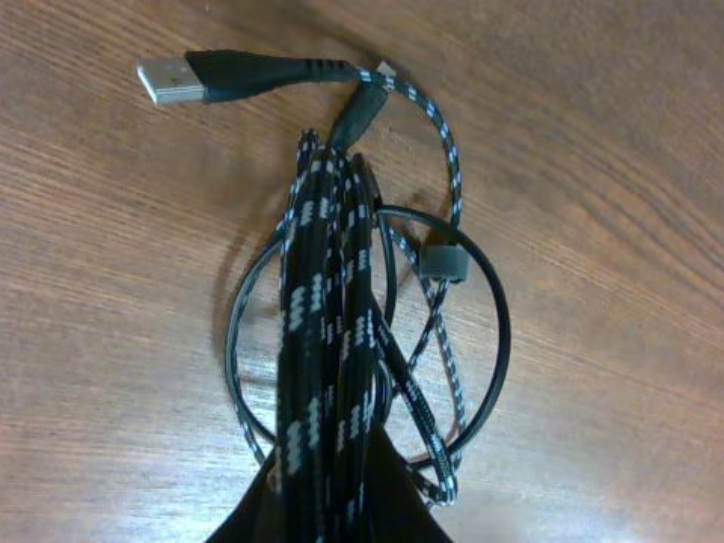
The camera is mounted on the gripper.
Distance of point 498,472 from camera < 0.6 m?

Yep

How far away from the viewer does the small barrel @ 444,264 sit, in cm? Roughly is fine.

21 cm

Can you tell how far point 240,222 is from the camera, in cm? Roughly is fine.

18 cm

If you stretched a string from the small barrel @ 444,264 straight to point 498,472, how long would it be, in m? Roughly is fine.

0.18 m

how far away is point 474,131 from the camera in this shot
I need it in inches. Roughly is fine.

8 in

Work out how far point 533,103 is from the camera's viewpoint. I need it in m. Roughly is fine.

0.21 m

